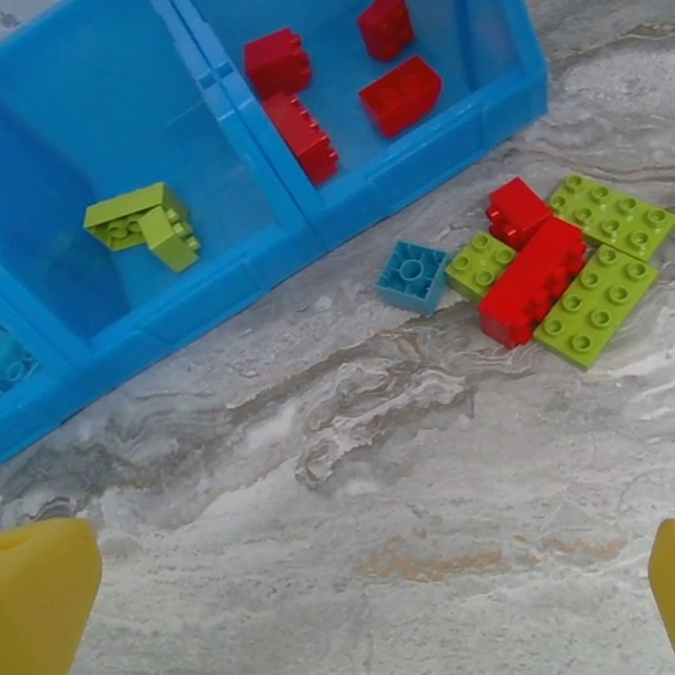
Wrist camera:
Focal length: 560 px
- gripper has to go left to reach the small blue square? Write 1 for yes and 0 for no.
- 0
- depth from camera for the small blue square
(in centimetres)
- about 31.5 cm
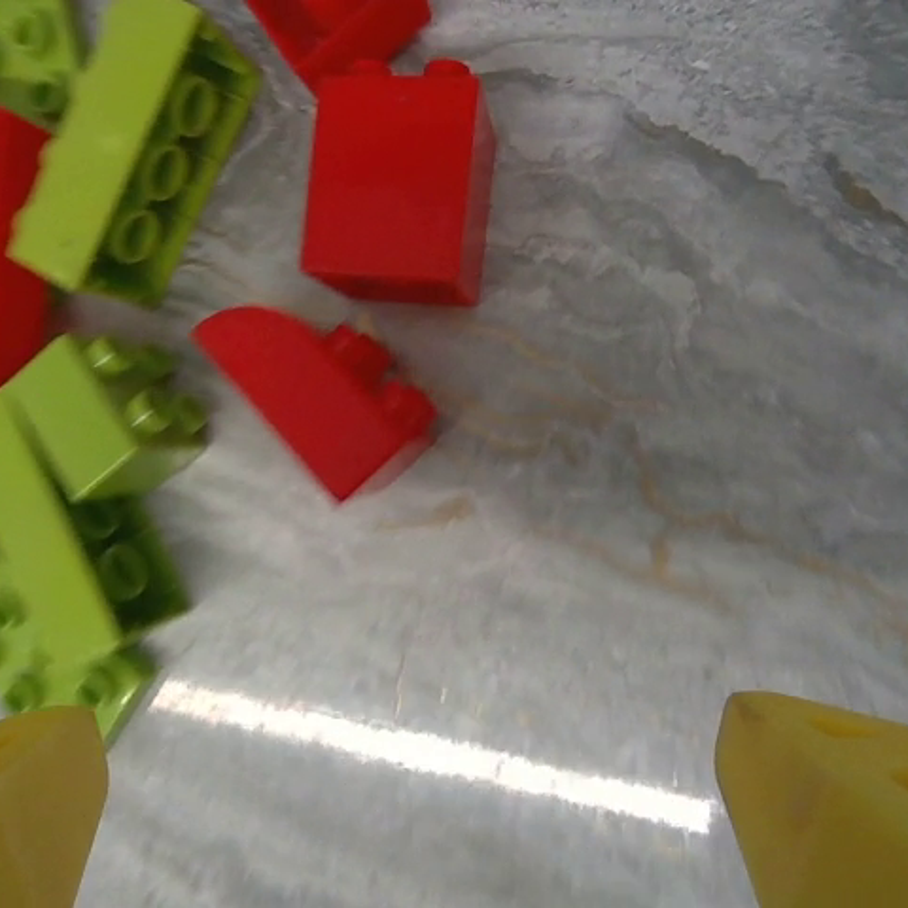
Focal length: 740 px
- depth from camera for the red brick seen at column 400, row 180
(in centimetres)
- about 14.0 cm
